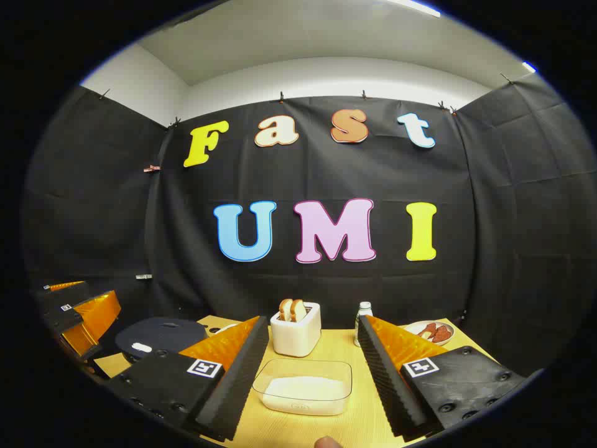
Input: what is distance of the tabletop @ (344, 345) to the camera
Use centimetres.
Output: 58.5 cm
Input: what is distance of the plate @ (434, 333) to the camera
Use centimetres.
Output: 49.9 cm
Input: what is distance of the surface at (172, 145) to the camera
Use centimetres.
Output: 104.2 cm
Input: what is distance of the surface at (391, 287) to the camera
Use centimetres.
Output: 80.7 cm
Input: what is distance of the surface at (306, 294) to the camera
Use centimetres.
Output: 86.7 cm
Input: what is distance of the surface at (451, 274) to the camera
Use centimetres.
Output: 76.2 cm
